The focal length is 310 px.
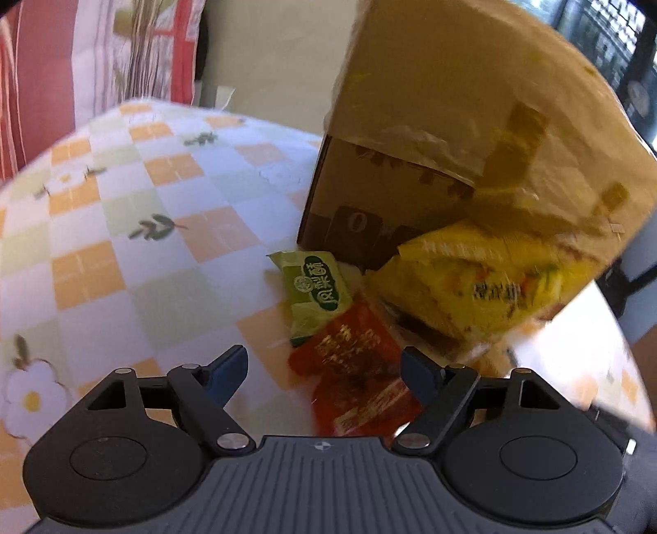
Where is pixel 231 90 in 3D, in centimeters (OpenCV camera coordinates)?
(-31.0, -64.4, 87.7)

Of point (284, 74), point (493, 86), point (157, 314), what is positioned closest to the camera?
point (493, 86)

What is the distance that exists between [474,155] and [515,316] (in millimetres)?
102

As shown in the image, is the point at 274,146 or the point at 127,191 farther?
the point at 274,146

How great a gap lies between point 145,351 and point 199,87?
107.8 centimetres

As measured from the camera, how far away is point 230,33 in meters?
0.94

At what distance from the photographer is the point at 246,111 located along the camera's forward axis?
1232 mm

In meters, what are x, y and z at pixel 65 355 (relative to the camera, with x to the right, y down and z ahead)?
(-0.154, 0.045, 0.134)

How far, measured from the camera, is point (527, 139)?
149 millimetres

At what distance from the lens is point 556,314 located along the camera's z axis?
0.27 meters

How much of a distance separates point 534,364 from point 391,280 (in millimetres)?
174

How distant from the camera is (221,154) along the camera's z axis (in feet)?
1.04

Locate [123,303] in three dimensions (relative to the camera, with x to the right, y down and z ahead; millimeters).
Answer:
(-129, 15, 171)

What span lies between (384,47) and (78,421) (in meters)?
0.20

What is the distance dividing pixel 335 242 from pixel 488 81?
160 millimetres

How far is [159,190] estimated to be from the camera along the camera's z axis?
249mm

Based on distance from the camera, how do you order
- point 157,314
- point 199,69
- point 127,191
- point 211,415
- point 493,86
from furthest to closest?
point 199,69 > point 127,191 > point 157,314 > point 493,86 > point 211,415

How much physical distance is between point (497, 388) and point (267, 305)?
0.15 metres

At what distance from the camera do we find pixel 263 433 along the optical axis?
14.8cm

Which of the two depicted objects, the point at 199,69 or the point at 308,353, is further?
the point at 199,69

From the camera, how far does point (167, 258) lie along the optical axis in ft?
0.67

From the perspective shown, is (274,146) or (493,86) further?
(274,146)

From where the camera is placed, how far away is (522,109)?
137 mm
